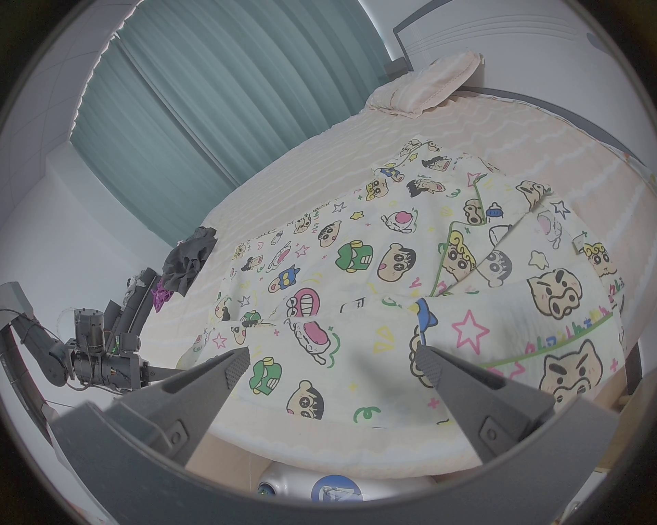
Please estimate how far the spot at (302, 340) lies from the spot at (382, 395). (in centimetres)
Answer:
Taking depth into account, the spot at (302, 340) and the spot at (382, 395) are 9.6 cm apart.
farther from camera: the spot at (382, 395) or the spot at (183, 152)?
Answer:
Seen from the camera, of the spot at (382, 395) and the spot at (183, 152) the further one is the spot at (183, 152).
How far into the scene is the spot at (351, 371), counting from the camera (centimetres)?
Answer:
From the viewpoint of this photo, the spot at (351, 371) is 13.5 cm away.
